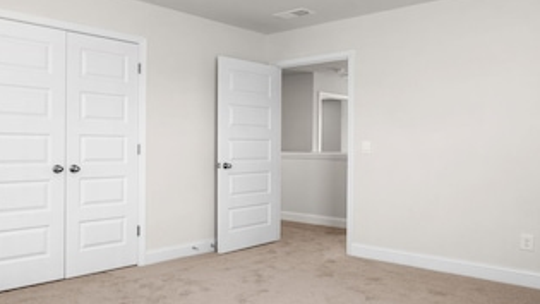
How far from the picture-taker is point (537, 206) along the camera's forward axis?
4.26 m

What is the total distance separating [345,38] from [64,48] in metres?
2.95

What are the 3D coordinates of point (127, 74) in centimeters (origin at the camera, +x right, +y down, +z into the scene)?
(-137, -73, 438)

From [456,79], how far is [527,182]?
1.08 meters

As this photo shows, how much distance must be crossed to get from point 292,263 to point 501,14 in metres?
2.94

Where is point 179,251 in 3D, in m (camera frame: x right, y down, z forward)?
(-0.96, 1.03, 4.85)

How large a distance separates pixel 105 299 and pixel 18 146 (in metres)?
1.39

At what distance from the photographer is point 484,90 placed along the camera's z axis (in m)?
4.50

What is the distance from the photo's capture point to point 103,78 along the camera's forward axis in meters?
4.18

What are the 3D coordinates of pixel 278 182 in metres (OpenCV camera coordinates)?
(0.07, 0.38, 5.86)

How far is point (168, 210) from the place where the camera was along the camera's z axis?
480cm

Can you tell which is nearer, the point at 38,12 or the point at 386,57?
the point at 38,12

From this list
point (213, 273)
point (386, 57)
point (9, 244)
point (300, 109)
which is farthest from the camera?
point (300, 109)

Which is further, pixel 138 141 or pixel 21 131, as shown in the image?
pixel 138 141

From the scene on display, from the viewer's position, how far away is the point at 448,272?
4657mm

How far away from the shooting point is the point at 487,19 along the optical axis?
446 centimetres

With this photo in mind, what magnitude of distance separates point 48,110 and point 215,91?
1953 millimetres

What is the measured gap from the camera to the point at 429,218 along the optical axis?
4.80 meters

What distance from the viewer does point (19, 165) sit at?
3.58 meters

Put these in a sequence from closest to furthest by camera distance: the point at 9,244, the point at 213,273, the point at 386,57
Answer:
1. the point at 9,244
2. the point at 213,273
3. the point at 386,57

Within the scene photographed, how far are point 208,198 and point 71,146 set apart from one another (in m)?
1.73

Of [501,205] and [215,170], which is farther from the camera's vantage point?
[215,170]

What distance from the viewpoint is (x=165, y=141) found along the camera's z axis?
476cm
